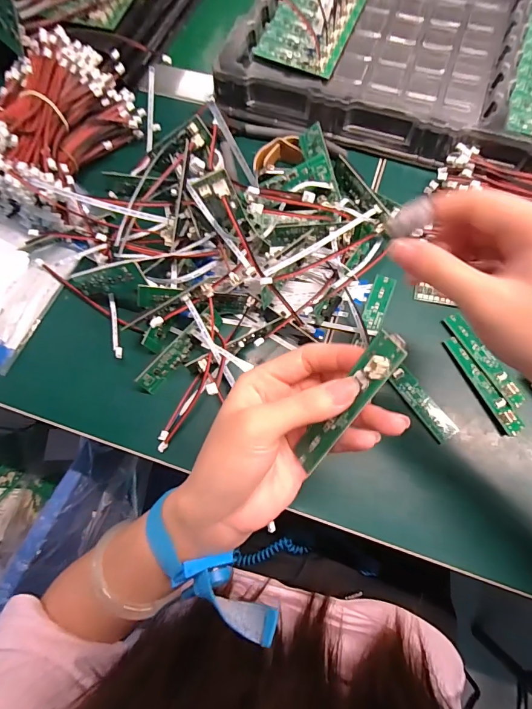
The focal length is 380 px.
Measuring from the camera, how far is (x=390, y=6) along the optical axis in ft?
1.383

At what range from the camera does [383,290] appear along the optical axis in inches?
12.54

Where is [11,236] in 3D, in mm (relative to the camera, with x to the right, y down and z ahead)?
(-231, -107, 340)

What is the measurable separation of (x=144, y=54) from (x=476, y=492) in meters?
0.506

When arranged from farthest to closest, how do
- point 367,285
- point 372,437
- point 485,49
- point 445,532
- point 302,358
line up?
point 485,49
point 367,285
point 445,532
point 302,358
point 372,437

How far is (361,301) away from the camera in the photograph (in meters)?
0.319

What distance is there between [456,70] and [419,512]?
429 millimetres

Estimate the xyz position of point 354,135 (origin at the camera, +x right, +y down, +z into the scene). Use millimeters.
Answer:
(85, -211, 362)

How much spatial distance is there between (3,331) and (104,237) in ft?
0.392

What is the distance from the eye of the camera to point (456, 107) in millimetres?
369

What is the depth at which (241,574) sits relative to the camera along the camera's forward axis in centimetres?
34.8

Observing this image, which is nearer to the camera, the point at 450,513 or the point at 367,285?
the point at 450,513

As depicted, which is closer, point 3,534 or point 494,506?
point 494,506

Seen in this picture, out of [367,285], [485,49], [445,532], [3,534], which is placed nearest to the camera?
[445,532]

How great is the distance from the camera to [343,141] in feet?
1.196

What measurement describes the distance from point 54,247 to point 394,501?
354mm

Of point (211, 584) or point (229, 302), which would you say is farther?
point (229, 302)

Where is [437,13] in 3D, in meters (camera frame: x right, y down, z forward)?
(0.190, -0.378, 0.415)

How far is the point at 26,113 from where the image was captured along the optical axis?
1.000ft

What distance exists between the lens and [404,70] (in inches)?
15.38

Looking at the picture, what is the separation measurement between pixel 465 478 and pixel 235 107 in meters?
0.403

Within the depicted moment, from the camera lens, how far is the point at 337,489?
0.902 feet

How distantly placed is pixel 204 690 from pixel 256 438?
0.180m
